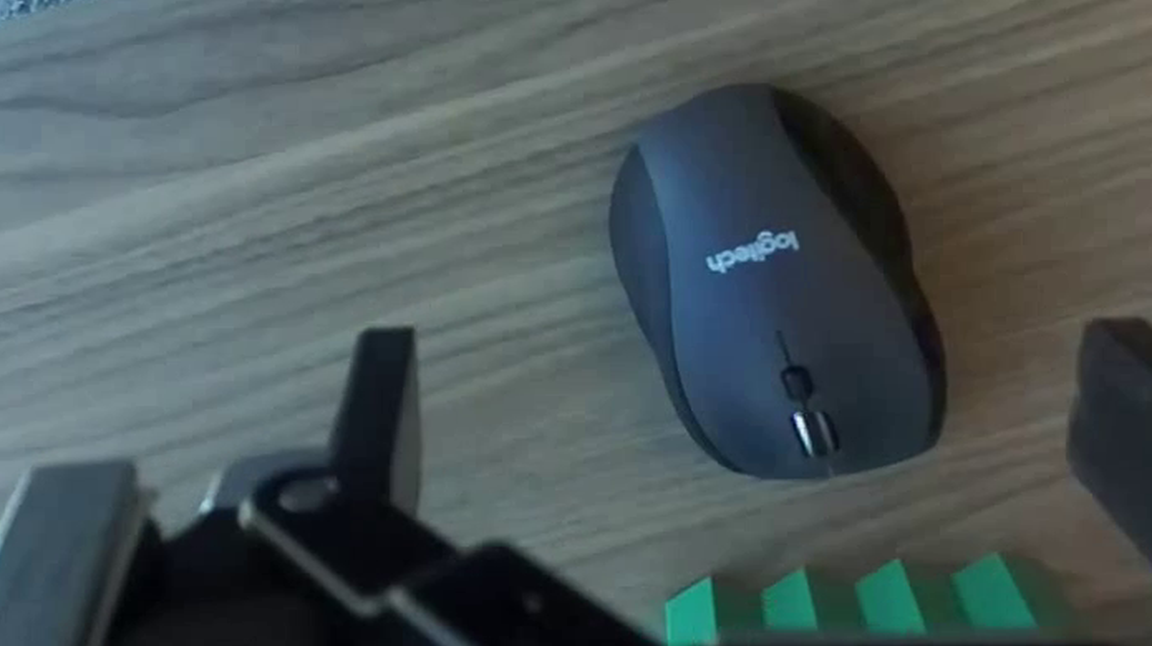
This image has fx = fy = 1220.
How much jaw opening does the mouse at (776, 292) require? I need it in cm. 6.6 centimetres or so.
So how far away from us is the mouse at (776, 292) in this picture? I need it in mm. It's about 272 millimetres away.
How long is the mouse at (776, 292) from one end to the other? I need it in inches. 3.9 inches, roughly.
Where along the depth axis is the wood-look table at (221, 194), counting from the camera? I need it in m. About 0.318 metres.
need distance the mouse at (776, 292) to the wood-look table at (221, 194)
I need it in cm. 14.5 centimetres
